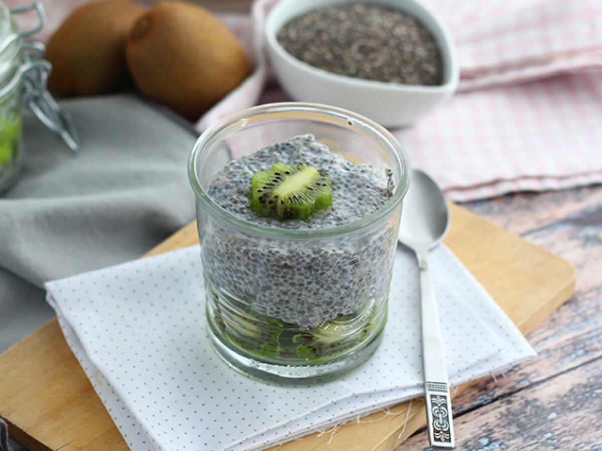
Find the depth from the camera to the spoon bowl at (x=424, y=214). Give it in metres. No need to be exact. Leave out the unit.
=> 0.55
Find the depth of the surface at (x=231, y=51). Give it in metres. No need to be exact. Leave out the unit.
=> 0.65
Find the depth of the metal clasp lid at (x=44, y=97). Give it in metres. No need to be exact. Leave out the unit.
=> 0.62
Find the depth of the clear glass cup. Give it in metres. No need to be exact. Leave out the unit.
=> 0.42
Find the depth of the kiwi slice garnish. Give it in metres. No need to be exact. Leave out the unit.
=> 0.43
